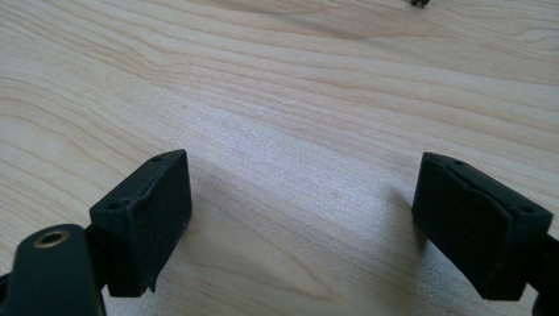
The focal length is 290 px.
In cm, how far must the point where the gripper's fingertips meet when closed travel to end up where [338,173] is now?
1.4

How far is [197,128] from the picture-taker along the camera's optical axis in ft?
0.38

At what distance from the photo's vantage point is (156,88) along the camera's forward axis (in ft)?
0.41

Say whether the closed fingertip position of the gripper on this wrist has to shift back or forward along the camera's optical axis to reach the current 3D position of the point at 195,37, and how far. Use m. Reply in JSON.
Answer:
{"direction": "forward", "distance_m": 0.028}

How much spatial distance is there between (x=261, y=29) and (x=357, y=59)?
0.164 feet

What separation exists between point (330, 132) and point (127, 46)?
4.17 inches

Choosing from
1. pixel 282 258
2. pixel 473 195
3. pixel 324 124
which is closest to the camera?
pixel 473 195

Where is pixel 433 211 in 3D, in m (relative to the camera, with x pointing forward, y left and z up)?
(0.083, -0.045, -0.016)

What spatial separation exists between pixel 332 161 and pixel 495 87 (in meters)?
0.09

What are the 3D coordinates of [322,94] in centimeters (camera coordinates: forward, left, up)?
(12.5, -1.9, 2.8)

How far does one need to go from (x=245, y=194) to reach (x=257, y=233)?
0.59 inches

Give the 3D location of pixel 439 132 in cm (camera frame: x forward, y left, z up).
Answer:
(11.7, -6.6, 1.0)

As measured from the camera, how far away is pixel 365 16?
0.487 ft

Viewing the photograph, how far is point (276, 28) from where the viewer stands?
144mm

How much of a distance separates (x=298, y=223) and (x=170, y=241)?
4.3cm

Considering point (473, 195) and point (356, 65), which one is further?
point (356, 65)

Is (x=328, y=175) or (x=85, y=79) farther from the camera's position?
(x=85, y=79)

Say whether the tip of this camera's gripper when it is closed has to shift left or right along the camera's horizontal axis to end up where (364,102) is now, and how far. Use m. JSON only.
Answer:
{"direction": "right", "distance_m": 0.028}

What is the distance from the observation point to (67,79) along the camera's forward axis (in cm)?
12.8

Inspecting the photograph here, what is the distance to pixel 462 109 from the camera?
122 mm

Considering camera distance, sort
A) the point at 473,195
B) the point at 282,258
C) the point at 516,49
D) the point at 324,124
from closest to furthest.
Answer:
the point at 473,195, the point at 282,258, the point at 324,124, the point at 516,49

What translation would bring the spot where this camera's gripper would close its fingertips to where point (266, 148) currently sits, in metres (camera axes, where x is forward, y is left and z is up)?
(0.000, 0.014, 0.010)

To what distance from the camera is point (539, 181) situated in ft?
0.35

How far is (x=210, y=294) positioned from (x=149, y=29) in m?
0.13

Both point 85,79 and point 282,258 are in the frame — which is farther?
point 85,79

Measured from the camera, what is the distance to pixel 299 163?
11.0 centimetres

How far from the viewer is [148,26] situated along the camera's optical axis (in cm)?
14.4
